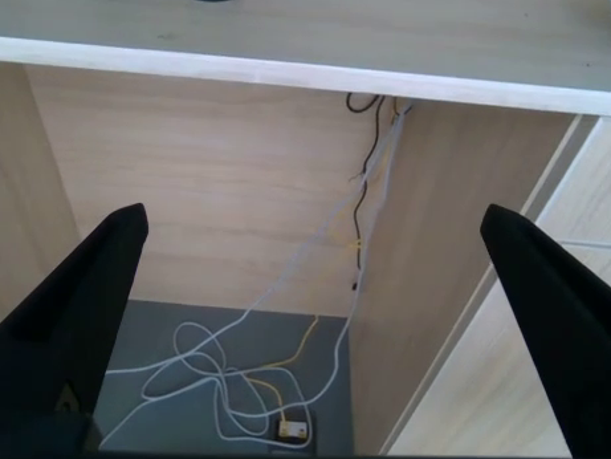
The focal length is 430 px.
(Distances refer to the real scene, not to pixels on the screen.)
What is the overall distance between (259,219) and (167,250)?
0.855 ft

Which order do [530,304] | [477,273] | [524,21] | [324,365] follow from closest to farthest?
[530,304], [524,21], [477,273], [324,365]

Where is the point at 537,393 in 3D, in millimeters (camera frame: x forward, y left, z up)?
(603, -319, -226)

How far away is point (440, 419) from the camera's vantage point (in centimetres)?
66.3

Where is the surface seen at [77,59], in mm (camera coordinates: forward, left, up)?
(299, 164, 122)

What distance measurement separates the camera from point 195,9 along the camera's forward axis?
36.2 centimetres

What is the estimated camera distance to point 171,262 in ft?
3.606

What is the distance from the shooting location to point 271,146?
864 mm

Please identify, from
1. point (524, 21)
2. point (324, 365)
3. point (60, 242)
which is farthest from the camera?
point (324, 365)

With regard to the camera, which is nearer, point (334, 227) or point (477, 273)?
point (477, 273)

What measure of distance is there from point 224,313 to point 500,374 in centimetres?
76.9

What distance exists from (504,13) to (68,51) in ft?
1.277

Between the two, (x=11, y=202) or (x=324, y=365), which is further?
(x=324, y=365)

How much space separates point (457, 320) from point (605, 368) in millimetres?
471

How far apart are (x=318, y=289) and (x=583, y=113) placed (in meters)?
0.879

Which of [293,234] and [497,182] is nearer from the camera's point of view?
[497,182]

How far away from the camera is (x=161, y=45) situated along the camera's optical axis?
302 mm

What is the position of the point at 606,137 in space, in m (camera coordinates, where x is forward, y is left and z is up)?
(0.344, -0.234, 0.072)

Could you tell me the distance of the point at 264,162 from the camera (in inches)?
34.97

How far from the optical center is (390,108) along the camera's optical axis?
0.795m

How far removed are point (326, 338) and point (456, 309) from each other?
665 millimetres

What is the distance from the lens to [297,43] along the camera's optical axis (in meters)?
0.330

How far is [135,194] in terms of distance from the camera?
3.102 ft
